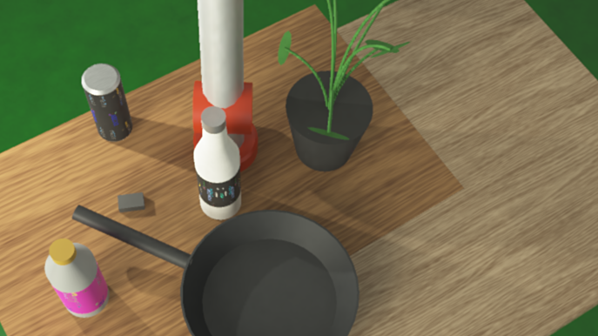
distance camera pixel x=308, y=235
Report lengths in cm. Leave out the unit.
114.6
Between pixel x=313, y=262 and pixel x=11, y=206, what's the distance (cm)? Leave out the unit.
44.4
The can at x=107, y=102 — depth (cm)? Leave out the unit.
113.7
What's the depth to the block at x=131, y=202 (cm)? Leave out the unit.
117.2
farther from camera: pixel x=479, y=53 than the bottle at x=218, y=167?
Yes.
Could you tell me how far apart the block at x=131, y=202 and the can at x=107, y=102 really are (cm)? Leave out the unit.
14.8
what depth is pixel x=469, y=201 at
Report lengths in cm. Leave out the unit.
121.3
